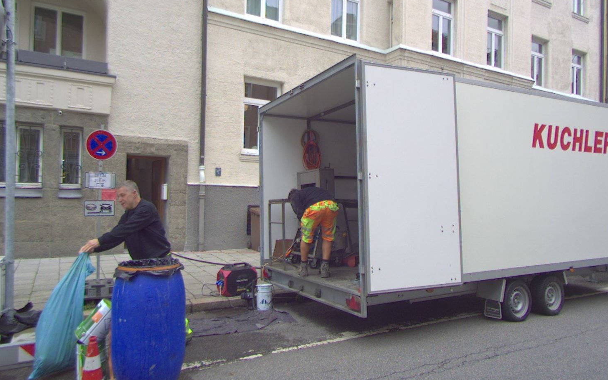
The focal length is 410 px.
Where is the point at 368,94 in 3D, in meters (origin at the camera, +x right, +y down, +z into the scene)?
(0.65, -0.92, 4.14)

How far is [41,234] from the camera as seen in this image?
821cm

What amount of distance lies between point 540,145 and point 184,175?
7.40m

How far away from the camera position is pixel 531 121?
18.4 feet

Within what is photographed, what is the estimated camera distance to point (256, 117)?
6325 mm

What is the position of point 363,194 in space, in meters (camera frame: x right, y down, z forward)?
(0.59, 0.04, 4.12)

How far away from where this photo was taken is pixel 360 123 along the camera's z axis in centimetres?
410

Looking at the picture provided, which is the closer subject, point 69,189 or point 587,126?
point 587,126

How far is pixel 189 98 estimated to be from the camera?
993 centimetres

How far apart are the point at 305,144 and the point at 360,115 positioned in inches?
101

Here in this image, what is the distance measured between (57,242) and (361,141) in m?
7.43

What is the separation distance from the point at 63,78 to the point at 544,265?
933 cm

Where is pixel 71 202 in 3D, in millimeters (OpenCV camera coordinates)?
(-5030, 269, 8491)

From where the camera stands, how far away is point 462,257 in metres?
4.80

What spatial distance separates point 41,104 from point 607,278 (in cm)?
1193

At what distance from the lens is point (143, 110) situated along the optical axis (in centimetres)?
934

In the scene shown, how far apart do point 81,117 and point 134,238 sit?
5.93 meters

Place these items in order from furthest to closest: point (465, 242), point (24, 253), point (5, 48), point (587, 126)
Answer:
point (24, 253), point (587, 126), point (465, 242), point (5, 48)

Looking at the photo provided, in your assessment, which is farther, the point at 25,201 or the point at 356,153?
the point at 25,201

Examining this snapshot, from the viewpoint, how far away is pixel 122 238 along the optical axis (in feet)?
13.3

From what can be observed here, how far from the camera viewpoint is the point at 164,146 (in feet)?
31.3

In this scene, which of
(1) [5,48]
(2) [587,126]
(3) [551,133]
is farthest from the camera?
(2) [587,126]

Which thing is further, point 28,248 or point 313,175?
point 28,248
